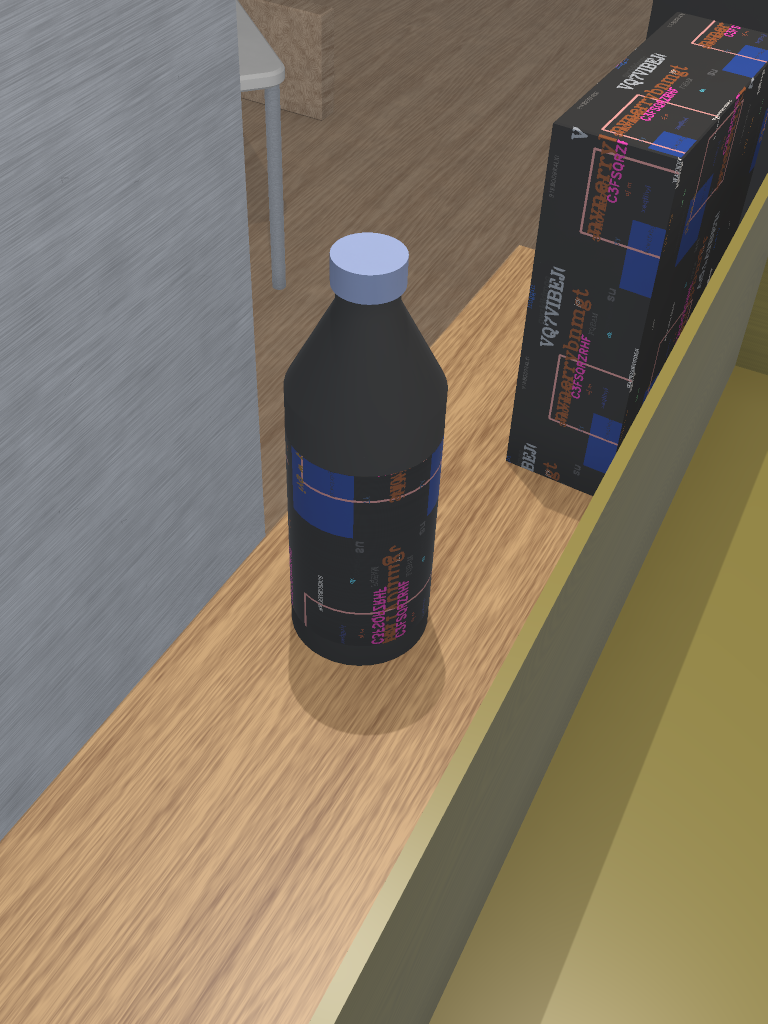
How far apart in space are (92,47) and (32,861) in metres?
0.50

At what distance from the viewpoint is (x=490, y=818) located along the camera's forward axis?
0.40 metres

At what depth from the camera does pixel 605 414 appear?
614 millimetres

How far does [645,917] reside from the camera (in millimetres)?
473

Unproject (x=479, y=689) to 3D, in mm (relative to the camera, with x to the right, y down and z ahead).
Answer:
(45, 84, 556)

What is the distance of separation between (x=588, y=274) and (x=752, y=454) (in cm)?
18.0

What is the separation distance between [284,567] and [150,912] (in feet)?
0.64

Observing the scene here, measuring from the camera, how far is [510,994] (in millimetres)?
449

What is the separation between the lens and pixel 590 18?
3.49 m

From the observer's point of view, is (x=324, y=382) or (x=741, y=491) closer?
(x=324, y=382)

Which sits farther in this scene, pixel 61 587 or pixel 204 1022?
pixel 61 587

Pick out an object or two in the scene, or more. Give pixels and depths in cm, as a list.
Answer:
- bottle [363,462]: 47.2 cm

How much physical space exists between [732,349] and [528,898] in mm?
352

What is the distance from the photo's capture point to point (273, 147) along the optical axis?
2.20 meters

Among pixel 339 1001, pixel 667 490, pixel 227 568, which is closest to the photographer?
pixel 339 1001

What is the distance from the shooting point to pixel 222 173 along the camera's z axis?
0.91 metres

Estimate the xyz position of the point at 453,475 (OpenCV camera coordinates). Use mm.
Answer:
(39, -21, 663)

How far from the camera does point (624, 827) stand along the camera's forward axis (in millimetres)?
502
